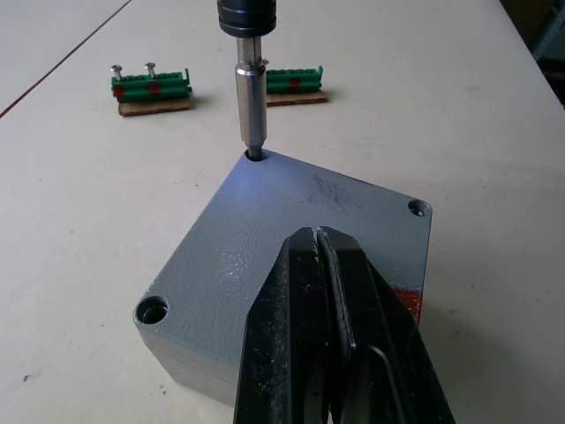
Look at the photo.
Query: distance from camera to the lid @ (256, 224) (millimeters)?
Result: About 113 mm from the camera.
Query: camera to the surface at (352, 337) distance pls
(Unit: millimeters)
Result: Depth: 59 mm.
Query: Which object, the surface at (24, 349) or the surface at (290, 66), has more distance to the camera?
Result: The farther one is the surface at (290, 66).
